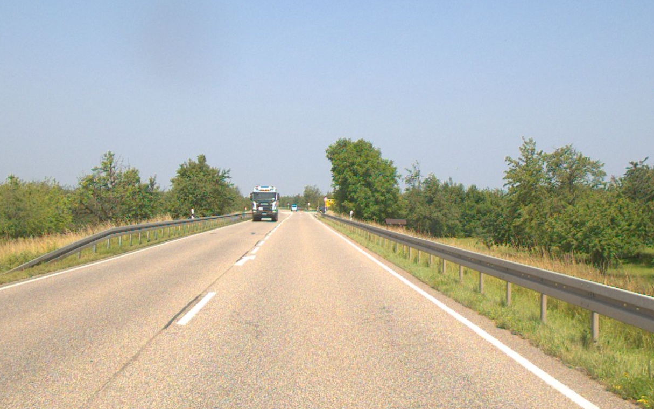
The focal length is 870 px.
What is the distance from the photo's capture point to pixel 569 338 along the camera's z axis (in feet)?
32.3

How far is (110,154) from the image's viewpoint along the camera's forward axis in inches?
2106

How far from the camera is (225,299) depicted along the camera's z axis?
46.4 ft

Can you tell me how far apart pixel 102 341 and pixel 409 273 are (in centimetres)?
1172

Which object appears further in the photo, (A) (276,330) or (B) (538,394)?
(A) (276,330)

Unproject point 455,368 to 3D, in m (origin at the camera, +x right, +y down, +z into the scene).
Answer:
(1.24, 1.50, 8.36)

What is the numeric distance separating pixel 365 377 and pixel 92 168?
155 feet

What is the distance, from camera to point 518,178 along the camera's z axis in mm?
71656

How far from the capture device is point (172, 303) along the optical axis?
13631mm

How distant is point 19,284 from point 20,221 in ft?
213

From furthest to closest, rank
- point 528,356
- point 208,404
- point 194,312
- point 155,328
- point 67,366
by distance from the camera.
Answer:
point 194,312 → point 155,328 → point 528,356 → point 67,366 → point 208,404

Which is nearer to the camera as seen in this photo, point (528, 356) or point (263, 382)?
point (263, 382)

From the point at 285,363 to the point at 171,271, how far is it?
12.5 m

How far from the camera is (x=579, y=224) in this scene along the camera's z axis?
58258 millimetres

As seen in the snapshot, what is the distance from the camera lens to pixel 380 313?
1255 cm

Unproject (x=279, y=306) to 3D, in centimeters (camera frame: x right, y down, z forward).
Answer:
(-73, 150, 1341)

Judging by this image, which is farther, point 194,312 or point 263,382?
point 194,312

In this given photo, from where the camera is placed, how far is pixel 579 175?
7279 cm

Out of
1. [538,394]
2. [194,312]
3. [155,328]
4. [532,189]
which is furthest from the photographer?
[532,189]

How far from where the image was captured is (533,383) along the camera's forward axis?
7.67m

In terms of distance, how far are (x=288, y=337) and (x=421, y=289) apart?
679 cm

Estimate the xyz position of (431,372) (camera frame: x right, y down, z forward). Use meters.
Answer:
(0.97, 1.49, 8.10)

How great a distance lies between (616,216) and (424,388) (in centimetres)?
5449
